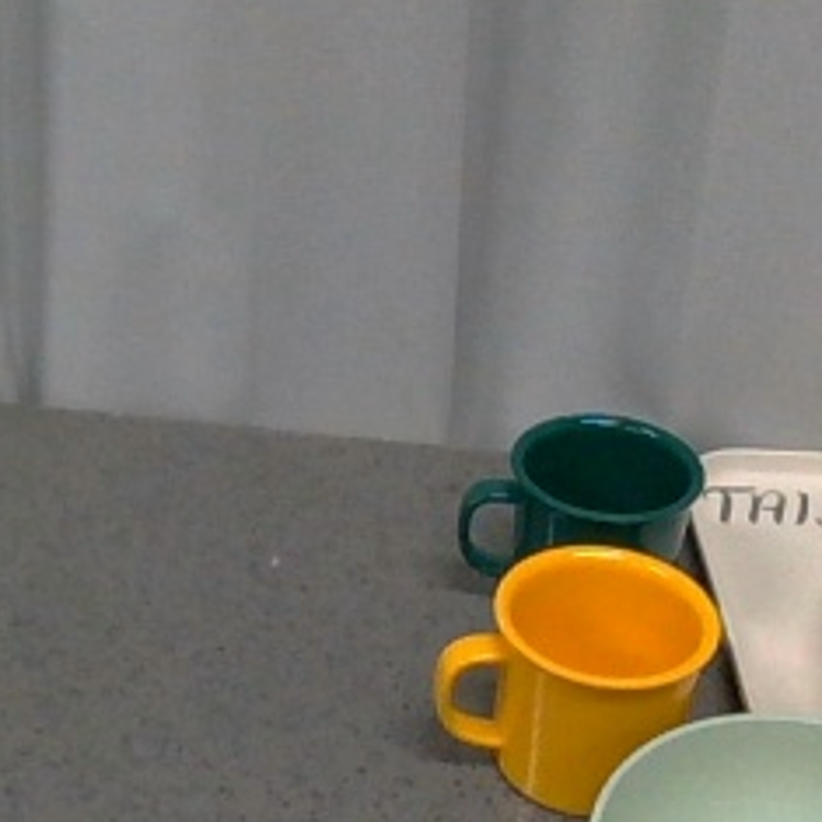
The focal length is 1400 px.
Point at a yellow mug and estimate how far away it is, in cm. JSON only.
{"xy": [603, 641], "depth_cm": 50.6}
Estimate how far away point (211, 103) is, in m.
0.617
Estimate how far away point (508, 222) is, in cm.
64.3
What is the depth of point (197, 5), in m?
0.593
